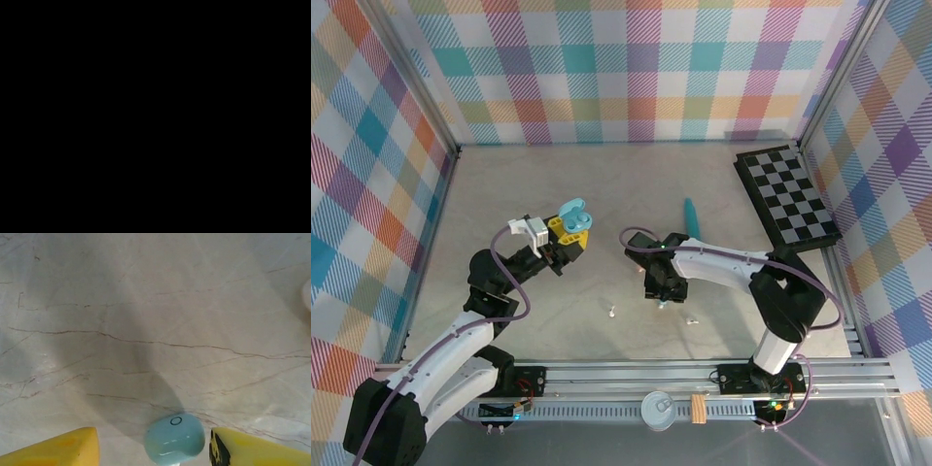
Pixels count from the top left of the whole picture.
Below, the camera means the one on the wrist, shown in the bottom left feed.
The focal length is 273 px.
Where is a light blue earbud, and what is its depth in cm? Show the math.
Location: (174, 437)
Endpoints: (148, 455), (203, 430)
Span in pixels = sqrt((203 - 148)**2 + (455 - 430)**2) = 60 px
Actual span ~ 2.1 cm
Depth = focal length * actual span / span in pixels = 273 * 2.1 / 60 = 9.6 cm
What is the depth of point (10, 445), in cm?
10.5
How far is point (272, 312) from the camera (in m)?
0.083
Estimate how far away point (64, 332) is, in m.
0.085
